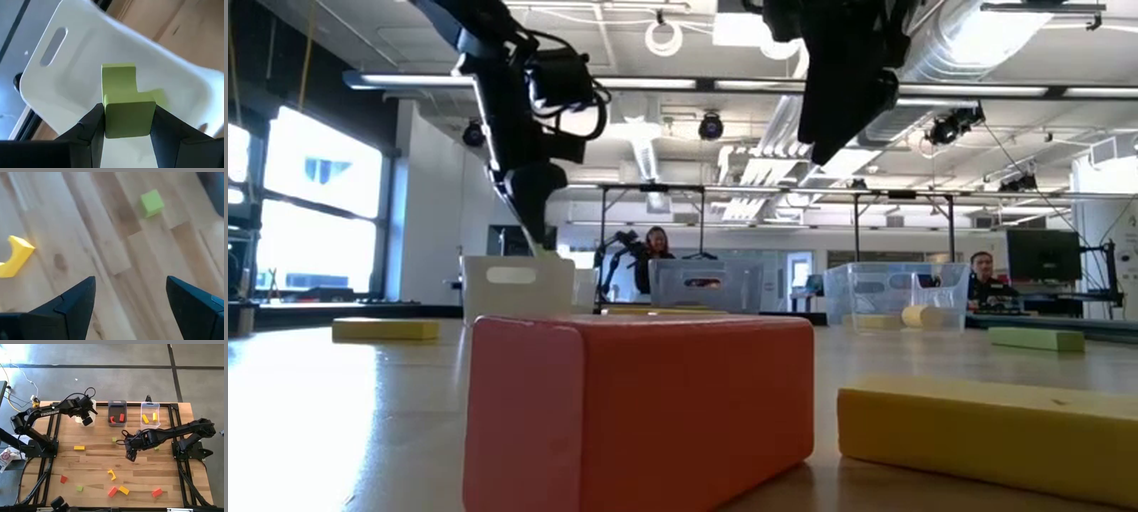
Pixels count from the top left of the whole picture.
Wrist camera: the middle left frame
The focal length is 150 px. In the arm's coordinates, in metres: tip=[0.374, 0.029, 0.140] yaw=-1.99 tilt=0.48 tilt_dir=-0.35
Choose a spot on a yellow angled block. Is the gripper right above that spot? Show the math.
Yellow angled block: at (13, 256)
Spot straight below the gripper: (127, 277)
Error right in the picture ≈ -0.175 m
Error up in the picture ≈ 0.032 m
Picture right, in the arm's axes = (cos(yaw), sin(yaw)) = (cos(-1.99), sin(-1.99)) = (-0.407, -0.913)
Picture up, in the arm's axes = (-sin(yaw), cos(yaw)) = (0.913, -0.407)
Move = error right × picture right + error up × picture up = -0.175 × (-0.407, -0.913) + 0.032 × (0.913, -0.407) = (0.100, 0.147) m
Goal = tip + move = (0.374, 0.029) + (0.100, 0.147) = (0.474, 0.176) m
Distance to move = √(0.100² + 0.147²) = 0.178 m
Lined up (within 0.02 m)? 0.178 ≥ 0.02, so no
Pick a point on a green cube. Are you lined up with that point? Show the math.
Green cube: at (151, 203)
Spot straight below the gripper: (127, 277)
Error right in the picture ≈ 0.037 m
Error up in the picture ≈ 0.117 m
Picture right, in the arm's axes = (cos(yaw), sin(yaw)) = (cos(-1.99), sin(-1.99)) = (-0.407, -0.913)
Picture up, in the arm's axes = (-sin(yaw), cos(yaw)) = (0.913, -0.407)
Move = error right × picture right + error up × picture up = 0.037 × (-0.407, -0.913) + 0.117 × (0.913, -0.407) = (0.092, -0.081) m
Goal = tip + move = (0.374, 0.029) + (0.092, -0.081) = (0.466, -0.052) m
Distance to move = √(0.092² + (-0.081)²) = 0.123 m
Lined up (within 0.02 m)? 0.123 ≥ 0.02, so no
